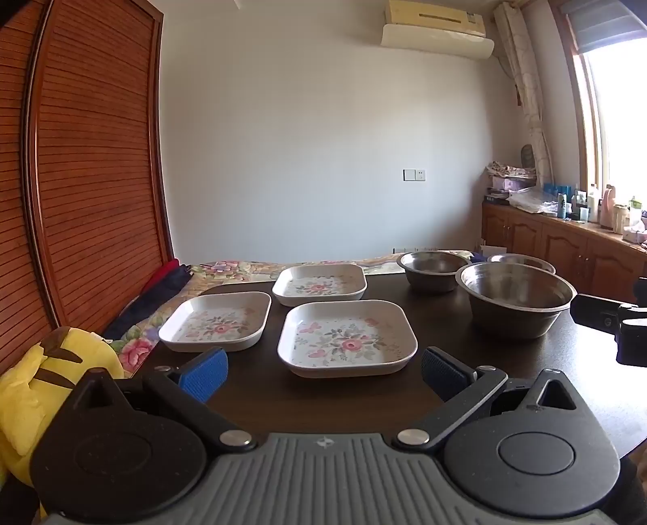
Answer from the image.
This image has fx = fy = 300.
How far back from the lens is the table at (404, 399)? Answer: 26 centimetres.
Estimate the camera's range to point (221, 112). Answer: 183 centimetres.
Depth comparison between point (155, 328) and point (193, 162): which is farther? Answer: Point (193, 162).
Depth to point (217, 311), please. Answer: 45 centimetres.
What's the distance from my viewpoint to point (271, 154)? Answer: 196 centimetres.
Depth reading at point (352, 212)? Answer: 212 centimetres.
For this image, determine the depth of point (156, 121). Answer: 104 centimetres.
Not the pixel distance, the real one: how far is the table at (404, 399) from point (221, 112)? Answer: 223 centimetres.
